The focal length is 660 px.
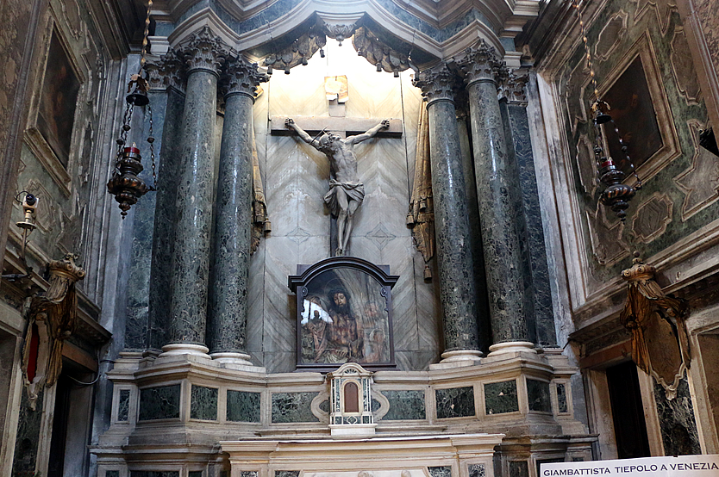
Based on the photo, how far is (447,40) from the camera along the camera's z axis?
9.43 meters

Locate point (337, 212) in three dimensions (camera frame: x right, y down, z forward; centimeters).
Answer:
(-32, -38, 947)

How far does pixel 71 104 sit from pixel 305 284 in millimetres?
3491

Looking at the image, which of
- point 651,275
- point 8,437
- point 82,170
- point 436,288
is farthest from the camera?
point 436,288

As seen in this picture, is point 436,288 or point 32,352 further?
point 436,288

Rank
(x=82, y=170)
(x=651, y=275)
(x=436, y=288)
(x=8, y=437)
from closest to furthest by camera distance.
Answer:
(x=8, y=437) < (x=651, y=275) < (x=82, y=170) < (x=436, y=288)

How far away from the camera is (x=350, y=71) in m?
10.7

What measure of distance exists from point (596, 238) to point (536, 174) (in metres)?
1.48

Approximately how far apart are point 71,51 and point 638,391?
7.55 meters

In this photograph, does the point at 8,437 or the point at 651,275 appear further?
the point at 651,275

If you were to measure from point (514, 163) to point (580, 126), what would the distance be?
38.5 inches

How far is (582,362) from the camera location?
27.3ft

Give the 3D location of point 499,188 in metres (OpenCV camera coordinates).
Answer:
(1.82, -0.66, 8.55)

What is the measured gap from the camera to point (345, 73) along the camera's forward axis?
418 inches

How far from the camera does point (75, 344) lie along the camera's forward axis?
23.0 ft

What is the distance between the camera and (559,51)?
368 inches

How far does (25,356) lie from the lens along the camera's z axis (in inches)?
225

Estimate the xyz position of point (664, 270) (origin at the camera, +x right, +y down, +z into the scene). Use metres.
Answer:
(3.11, 0.33, 6.72)

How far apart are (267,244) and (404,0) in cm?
402

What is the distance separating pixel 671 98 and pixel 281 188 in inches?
211

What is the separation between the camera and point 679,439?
6.49 meters

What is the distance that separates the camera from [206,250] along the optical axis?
26.1 feet

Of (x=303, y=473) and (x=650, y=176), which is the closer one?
(x=303, y=473)
